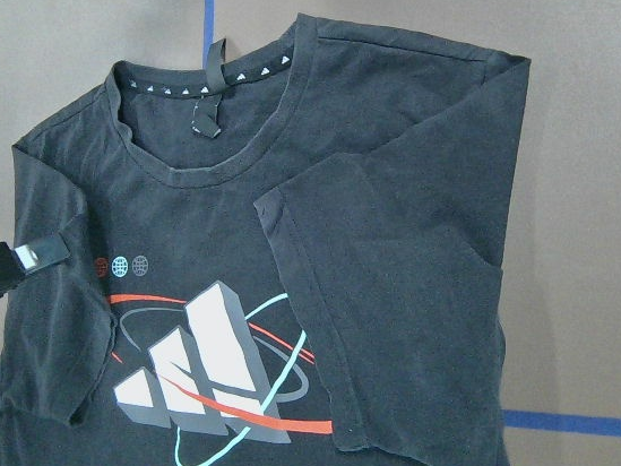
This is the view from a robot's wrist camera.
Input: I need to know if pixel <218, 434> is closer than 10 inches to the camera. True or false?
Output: False
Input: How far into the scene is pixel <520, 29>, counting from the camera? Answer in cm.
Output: 33.0
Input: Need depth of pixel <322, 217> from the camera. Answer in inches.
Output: 14.4
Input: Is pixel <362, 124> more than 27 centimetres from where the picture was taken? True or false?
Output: True
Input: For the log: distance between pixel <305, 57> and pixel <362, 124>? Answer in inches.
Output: 2.7
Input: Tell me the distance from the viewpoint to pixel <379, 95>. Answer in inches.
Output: 14.4
